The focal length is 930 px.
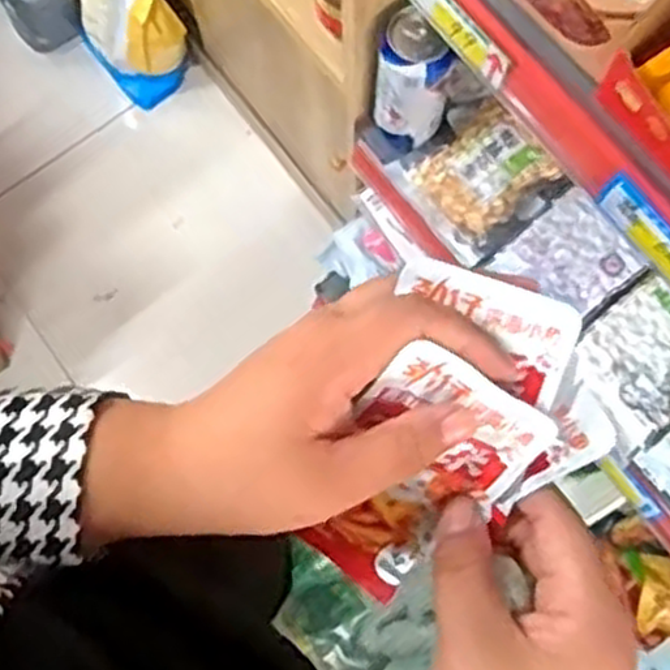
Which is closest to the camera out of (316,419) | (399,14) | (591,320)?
(316,419)

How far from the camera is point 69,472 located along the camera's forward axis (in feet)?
1.115

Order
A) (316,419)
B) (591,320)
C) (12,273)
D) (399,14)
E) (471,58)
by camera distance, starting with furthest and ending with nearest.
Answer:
(12,273) > (591,320) > (399,14) > (471,58) > (316,419)

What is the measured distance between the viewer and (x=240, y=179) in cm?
147.2

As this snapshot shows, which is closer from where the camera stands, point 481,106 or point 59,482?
point 59,482

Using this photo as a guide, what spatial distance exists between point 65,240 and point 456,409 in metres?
1.263

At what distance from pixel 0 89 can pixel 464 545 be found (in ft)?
4.728

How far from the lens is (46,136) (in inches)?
60.31

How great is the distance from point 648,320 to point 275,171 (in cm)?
76.8

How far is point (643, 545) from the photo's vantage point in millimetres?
1065

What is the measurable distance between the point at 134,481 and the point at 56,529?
0.034m

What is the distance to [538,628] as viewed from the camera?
1.138ft

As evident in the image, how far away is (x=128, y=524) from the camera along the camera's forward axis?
0.346m

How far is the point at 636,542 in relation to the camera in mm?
1071

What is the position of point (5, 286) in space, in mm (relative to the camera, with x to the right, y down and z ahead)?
(-531, -79, 1485)

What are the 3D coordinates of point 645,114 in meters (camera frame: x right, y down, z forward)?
(0.161, -0.115, 0.481)

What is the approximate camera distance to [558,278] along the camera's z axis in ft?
2.766

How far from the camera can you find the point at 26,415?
1.152ft

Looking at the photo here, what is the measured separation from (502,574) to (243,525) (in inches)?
3.92

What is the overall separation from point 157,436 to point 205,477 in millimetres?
25

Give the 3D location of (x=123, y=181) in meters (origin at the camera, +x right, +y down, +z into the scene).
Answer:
(-0.350, -0.252, 1.511)

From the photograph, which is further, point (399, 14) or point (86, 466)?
point (399, 14)
